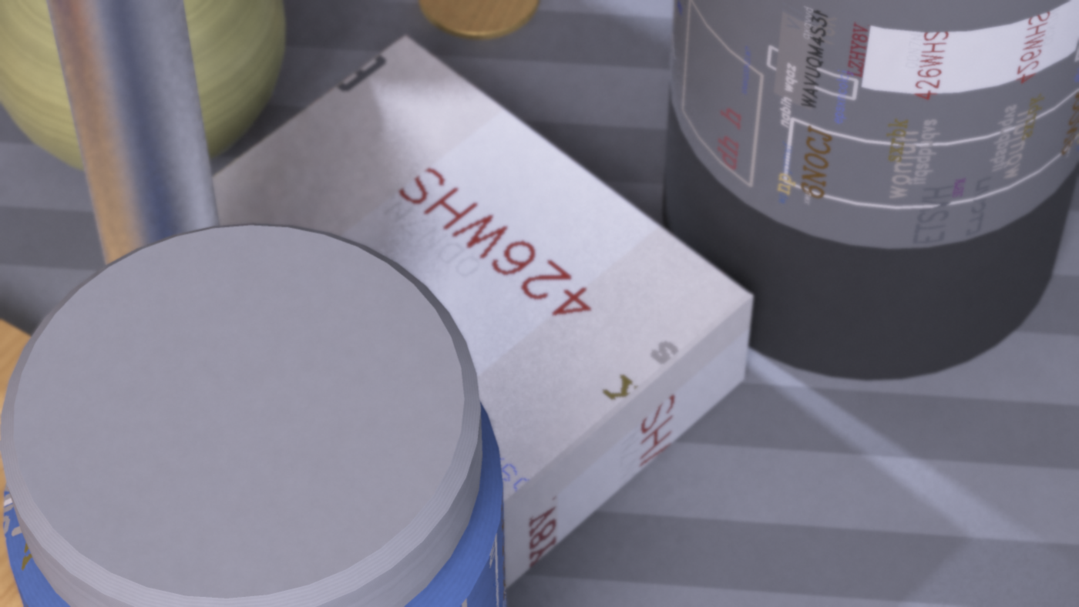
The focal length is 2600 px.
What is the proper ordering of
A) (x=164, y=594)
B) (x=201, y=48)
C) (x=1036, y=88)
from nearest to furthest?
(x=164, y=594), (x=1036, y=88), (x=201, y=48)

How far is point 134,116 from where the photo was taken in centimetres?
37.4

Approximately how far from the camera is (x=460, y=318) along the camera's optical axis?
1.485ft

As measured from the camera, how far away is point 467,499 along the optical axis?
32.5 centimetres

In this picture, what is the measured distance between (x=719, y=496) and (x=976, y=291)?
58 mm

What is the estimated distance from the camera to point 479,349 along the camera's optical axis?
449 mm

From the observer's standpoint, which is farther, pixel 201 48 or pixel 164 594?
pixel 201 48

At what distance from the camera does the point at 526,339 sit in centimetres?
45.0

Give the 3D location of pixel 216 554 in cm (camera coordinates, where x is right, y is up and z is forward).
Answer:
(-3.9, -3.0, 31.2)

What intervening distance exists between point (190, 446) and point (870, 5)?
0.137 m

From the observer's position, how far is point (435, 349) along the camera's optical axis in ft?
1.080

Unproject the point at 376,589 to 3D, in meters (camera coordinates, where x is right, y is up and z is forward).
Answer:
(-0.020, -0.035, 0.314)

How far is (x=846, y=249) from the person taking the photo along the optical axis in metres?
0.448

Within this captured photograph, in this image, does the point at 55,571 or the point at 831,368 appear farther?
the point at 831,368

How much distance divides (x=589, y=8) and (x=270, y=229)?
8.03 inches

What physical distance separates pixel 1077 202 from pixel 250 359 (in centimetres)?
22.5

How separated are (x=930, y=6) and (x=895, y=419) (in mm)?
101

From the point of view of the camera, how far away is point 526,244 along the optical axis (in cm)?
46.2

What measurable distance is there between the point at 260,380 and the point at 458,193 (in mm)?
147

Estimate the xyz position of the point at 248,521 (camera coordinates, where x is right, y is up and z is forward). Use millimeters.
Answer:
(-35, -26, 314)

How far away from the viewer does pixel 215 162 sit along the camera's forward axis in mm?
509

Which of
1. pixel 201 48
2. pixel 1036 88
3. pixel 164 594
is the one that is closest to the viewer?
pixel 164 594

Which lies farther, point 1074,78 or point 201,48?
point 201,48
